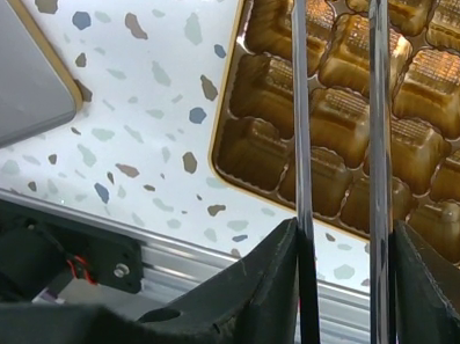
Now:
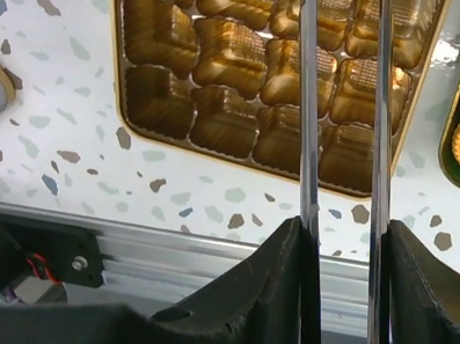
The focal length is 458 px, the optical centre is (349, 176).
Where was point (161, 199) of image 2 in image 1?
[217, 223]
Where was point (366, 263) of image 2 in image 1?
hidden
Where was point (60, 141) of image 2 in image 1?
[121, 156]
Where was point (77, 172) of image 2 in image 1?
[133, 185]
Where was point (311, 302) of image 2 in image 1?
on the gripper
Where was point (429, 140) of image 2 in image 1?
out of view
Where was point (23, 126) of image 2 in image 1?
[85, 136]
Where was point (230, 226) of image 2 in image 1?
hidden
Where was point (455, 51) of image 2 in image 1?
out of view
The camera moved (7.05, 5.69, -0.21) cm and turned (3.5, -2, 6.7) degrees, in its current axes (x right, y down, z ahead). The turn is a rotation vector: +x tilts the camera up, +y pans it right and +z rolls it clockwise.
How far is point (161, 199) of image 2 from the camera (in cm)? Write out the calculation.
Same point in image 1: (217, 223)
Lens distortion: small
Without the rotation = (217, 223) rotated by (-3.5, 2, -6.7) degrees = (241, 265)
Parallax in x = 241 - 161 = 80 px
Pixels from centre = 241 - 349 = -108 px
Depth = (focal length · move right - pixels from centre · move ahead) / parallax = (458 · 7.05 - (-108) · (-0.21)) / 80 = (3228.9 - 22.68) / 80 = 3206.22 / 80 = 40.1 cm
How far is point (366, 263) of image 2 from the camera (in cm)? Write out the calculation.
Same point in image 1: hidden, so can't triangulate
Depth ≈ 39.6 cm
